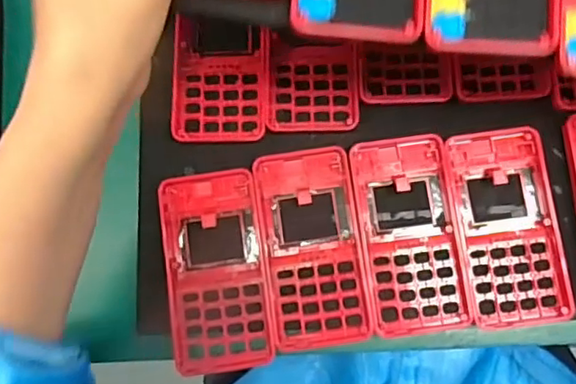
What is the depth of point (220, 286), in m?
0.367
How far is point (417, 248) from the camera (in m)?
0.368
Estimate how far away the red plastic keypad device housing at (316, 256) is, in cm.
37.6
